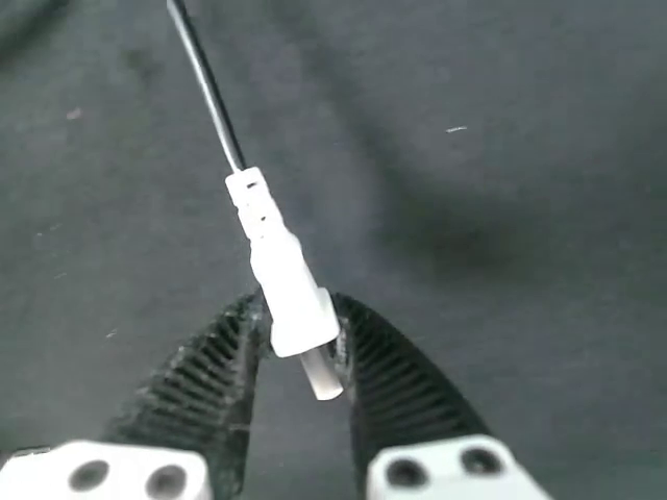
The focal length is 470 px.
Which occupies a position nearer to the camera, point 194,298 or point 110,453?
point 110,453

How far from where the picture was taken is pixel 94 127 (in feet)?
0.435

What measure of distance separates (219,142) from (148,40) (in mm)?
30

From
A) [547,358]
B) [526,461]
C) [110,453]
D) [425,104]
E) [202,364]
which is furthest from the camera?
[526,461]

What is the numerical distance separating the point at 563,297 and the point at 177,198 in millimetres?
122

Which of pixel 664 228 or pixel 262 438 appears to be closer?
pixel 664 228

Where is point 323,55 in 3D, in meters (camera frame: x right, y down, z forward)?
(-0.001, -0.046, 0.116)

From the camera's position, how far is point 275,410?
0.191 meters

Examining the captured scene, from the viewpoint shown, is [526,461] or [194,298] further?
[526,461]

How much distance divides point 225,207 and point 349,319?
0.053 metres

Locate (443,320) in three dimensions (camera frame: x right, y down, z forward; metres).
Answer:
(0.039, 0.026, 0.157)

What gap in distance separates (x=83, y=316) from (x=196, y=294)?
1.83 inches

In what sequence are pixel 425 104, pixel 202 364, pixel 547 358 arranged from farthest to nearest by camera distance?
1. pixel 547 358
2. pixel 425 104
3. pixel 202 364

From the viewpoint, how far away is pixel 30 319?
178 millimetres

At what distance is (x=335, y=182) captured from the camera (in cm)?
13.4

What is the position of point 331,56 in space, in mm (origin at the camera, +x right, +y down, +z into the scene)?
(1, -45, 116)

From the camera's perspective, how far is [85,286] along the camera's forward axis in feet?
0.543

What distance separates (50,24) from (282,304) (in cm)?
9.1

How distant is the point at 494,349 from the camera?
162 millimetres

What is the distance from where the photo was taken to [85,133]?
13.4 centimetres

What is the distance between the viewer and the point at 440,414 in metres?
0.087

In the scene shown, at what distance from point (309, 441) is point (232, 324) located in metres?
0.112

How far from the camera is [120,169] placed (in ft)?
0.456
